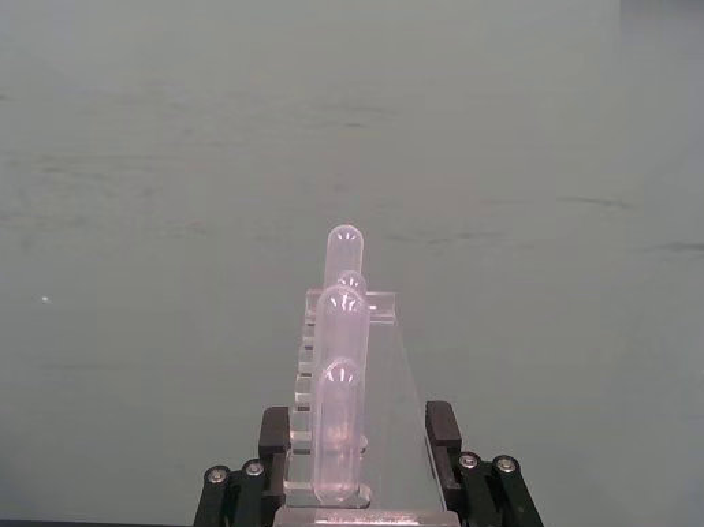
[request] does the spot at pixel [178, 3] sit closer to the lens than the spot at pixel [239, 286] does
[reply] yes
[request] Given the spot at pixel [358, 89] and the spot at pixel [573, 441], return the one farther from the camera.
[reply] spot at pixel [573, 441]
[request] Give an estimate of the distance between the spot at pixel [178, 3] and the spot at pixel [152, 497]. (Unit: inches) Number only.
[reply] 23.8
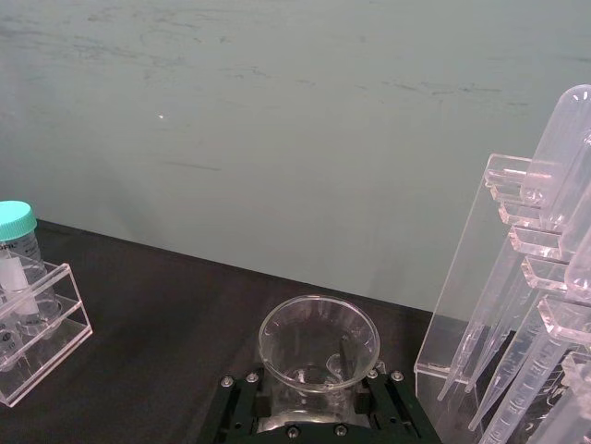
[request] does the spot at pixel [100, 329] sit closer to the lens than the spot at pixel [481, 127] does
[reply] yes
[request] Given the spot at pixel [373, 64] and the spot at pixel [555, 243], return the one farther from the camera.
[reply] spot at pixel [373, 64]
[request] Give an estimate of the distance between the spot at pixel [337, 234] and the spot at pixel [481, 127]. (Unit: inches) Number only.
[reply] 11.4
